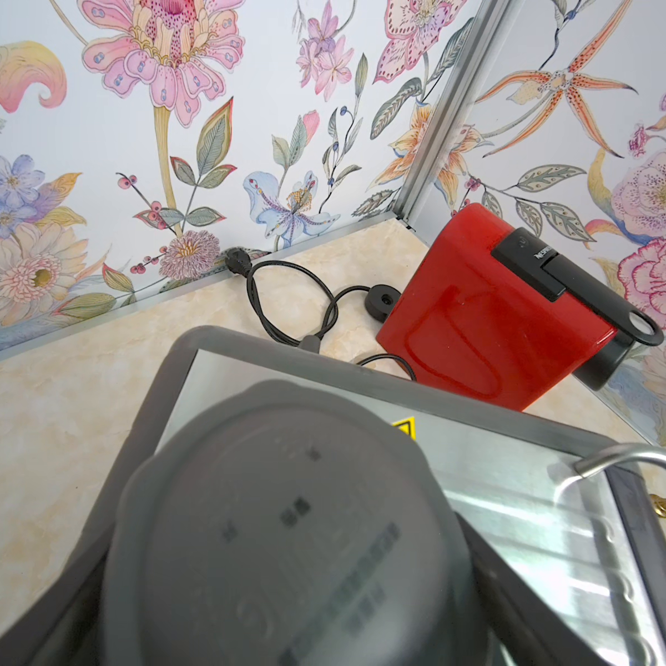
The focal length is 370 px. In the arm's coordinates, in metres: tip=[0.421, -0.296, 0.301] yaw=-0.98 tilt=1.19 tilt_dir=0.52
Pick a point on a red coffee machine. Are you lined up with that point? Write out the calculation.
Red coffee machine: pixel (483, 323)
Going straight down, the gripper lands at: (291, 535)
Gap right in the picture ~ 0.239 m
Gap up in the picture ~ 0.240 m
Picture right, in the arm's axes = (cos(yaw), sin(yaw)) = (cos(-0.98), sin(-0.98)) = (0.557, -0.830)
Picture up, in the arm's axes = (-sin(yaw), cos(yaw)) = (0.830, 0.557)
Move = gap right * picture right + gap up * picture up = 0.239 * (0.557, -0.830) + 0.240 * (0.830, 0.557) = (0.332, -0.065) m
Goal = tip + move = (0.421, -0.296) + (0.332, -0.065) = (0.753, -0.361) m
Distance to move = sqrt(0.332**2 + (-0.065)**2) = 0.338 m
Lined up (within 0.02 m)? 0.338 >= 0.02, so no
